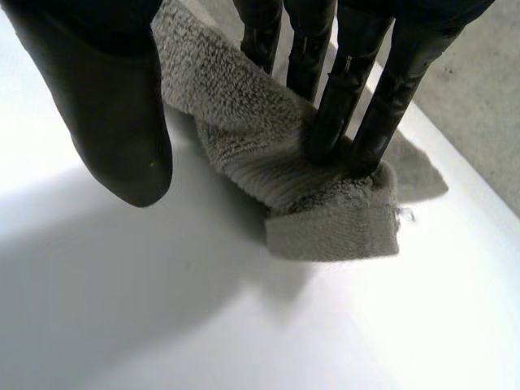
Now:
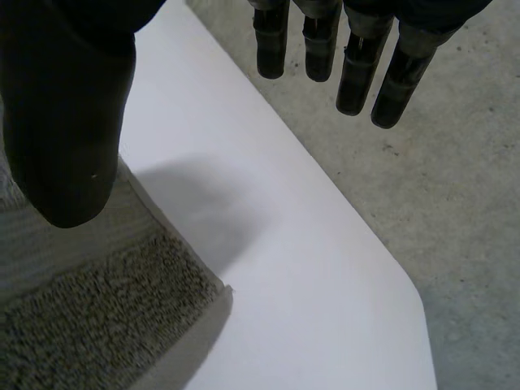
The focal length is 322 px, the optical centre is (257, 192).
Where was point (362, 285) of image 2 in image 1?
out of view
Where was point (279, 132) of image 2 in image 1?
[433, 134]
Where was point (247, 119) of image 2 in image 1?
[408, 124]
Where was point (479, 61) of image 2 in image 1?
out of view
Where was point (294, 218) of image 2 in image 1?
[463, 210]
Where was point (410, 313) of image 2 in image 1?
out of view
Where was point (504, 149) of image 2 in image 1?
out of view
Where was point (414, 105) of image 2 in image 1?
out of view
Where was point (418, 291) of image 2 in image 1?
out of view
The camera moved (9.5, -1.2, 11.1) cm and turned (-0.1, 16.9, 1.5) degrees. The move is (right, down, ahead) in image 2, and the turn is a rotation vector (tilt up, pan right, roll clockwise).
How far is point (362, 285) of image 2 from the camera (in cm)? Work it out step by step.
Same point in image 1: out of view, so can't triangulate
Depth ≈ 39.4 cm
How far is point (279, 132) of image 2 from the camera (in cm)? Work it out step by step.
Same point in image 1: (433, 134)
Lens distortion: small
With the camera's turn undone = (433, 134) rotated by (0.1, -16.9, -1.5) degrees = (323, 136)
Shift in x = 323 - 279 = 44 px
Pixels from centre = 323 - 257 = 66 px
Depth = (focal length * move right - pixels from centre * move ahead) / shift = (322 * 9.5 - 66 * 11.1) / 44 = (3059 - 732.6) / 44 = 2326.4 / 44 = 52.9 cm
